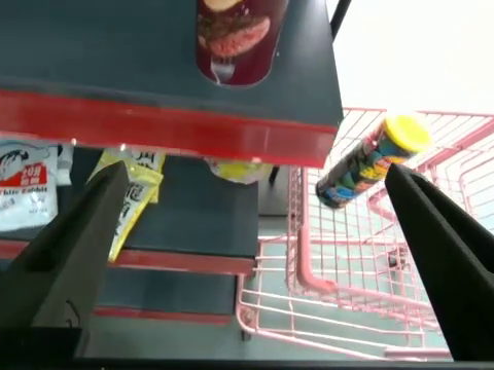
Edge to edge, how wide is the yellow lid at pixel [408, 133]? 6.2 cm.
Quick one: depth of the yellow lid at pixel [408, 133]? 44.0 cm.
